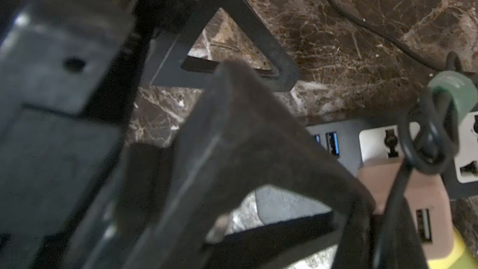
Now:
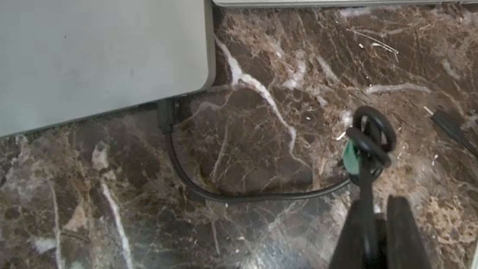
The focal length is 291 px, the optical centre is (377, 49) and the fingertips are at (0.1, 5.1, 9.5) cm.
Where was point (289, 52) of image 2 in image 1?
out of view
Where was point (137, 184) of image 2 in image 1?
[277, 4]
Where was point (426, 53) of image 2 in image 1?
out of view
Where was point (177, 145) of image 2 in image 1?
out of view
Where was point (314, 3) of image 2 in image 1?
out of view
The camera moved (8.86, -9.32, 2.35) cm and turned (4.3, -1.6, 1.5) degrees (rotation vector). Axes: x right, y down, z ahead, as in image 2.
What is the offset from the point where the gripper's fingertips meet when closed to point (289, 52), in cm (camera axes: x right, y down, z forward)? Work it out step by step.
Same point in image 1: out of view, so can't triangulate
Depth by eye ≈ 19.7 cm
Right of the camera = (x - centre x) * depth / focal length = (289 - 377) * 19.7 / 291 = -6.0 cm
Down from the camera = (y - centre y) * depth / focal length = (52 - 49) * 19.7 / 291 = 0.2 cm
From the fingertips = (right, down, depth) - fingertips = (-6.0, 0.2, 19.7) - (0.1, 5.1, 9.5) = (-6.1, -4.9, 10.2) cm
Would the fingertips close on that exact spot? no
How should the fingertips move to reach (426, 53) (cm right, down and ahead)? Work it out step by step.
Same point in image 1: out of view, so can't triangulate
Depth by eye ≈ 18.9 cm
Right of the camera = (x - centre x) * depth / focal length = (426 - 377) * 18.9 / 291 = 3.2 cm
Down from the camera = (y - centre y) * depth / focal length = (53 - 49) * 18.9 / 291 = 0.3 cm
From the fingertips = (right, down, depth) - fingertips = (3.2, 0.3, 18.9) - (0.1, 5.1, 9.5) = (3.1, -4.8, 9.4) cm
Would the fingertips close on that exact spot? no
